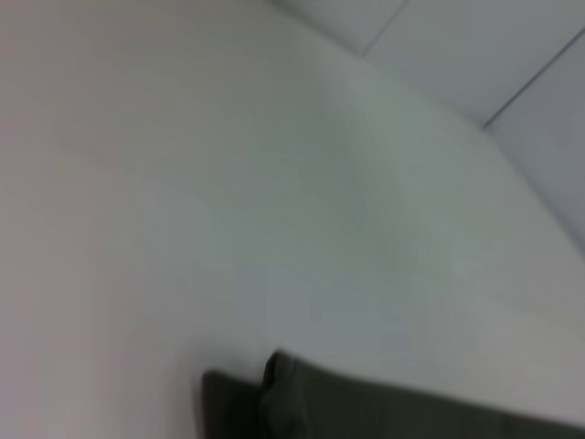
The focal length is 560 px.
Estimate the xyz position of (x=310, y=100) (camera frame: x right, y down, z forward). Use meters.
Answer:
(0.032, -0.164, 0.745)

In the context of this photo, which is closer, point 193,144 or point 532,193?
point 193,144

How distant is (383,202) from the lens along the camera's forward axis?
0.651 meters

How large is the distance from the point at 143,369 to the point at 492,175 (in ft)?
2.950

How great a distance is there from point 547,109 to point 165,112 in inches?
35.24

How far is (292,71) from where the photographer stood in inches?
30.78

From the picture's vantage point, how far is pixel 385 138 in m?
0.821

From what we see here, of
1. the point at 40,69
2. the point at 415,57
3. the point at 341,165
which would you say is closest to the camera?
the point at 40,69

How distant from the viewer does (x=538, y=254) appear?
0.875 metres

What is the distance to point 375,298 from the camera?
1.593ft

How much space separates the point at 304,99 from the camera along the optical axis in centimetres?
73.5

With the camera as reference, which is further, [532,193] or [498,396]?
[532,193]

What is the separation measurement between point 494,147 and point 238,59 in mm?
711

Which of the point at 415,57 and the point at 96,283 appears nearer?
the point at 96,283

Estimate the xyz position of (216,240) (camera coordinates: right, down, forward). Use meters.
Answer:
(-0.051, 0.013, 0.407)

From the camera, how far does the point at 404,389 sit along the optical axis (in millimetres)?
413

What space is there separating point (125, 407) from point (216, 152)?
0.272 m

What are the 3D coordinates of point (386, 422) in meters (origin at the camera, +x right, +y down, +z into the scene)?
(0.066, 0.134, 0.374)

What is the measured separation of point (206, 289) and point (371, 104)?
2.024 feet

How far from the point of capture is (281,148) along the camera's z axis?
0.585 m

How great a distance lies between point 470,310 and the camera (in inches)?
23.02

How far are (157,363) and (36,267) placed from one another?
8.2 centimetres

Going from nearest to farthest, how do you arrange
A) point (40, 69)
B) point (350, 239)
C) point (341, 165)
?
1. point (40, 69)
2. point (350, 239)
3. point (341, 165)
